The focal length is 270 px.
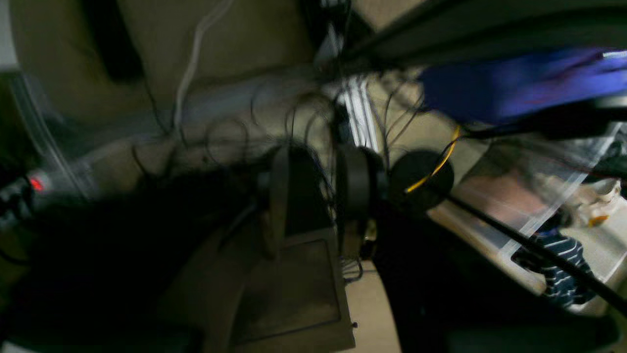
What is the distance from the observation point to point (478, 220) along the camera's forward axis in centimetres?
67.8

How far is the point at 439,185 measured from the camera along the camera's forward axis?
73.6 cm

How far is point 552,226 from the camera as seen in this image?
670 mm

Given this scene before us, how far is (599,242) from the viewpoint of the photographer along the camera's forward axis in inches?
26.93

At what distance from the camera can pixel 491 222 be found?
0.622 metres

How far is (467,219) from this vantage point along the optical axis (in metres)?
0.701

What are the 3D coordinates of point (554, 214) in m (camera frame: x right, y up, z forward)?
(0.589, -0.089, 0.659)

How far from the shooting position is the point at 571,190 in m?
0.618

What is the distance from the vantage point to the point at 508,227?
1.998ft

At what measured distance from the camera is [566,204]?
25.58 inches
